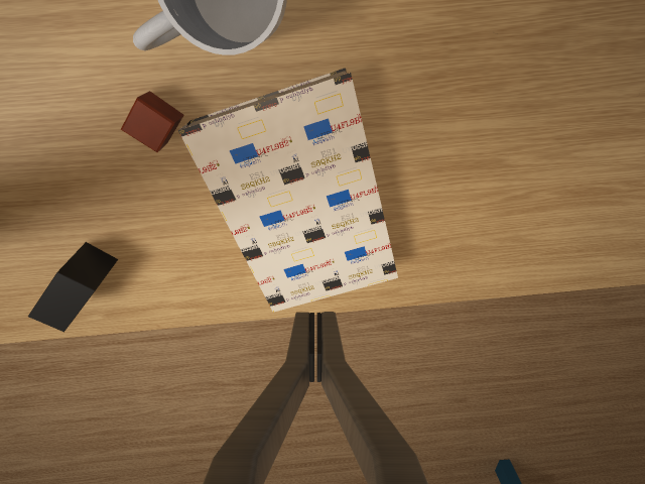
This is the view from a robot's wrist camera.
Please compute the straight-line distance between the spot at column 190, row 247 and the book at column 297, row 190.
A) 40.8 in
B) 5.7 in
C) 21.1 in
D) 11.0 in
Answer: B
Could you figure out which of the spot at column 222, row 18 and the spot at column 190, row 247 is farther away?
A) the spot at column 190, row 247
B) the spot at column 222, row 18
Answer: A
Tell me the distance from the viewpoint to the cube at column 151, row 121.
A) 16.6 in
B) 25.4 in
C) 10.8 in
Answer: C
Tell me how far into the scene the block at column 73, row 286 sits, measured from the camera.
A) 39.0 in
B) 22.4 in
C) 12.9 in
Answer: C
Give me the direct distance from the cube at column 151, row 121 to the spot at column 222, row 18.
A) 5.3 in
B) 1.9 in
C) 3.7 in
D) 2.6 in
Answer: C
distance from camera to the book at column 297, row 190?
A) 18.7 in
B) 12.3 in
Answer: B
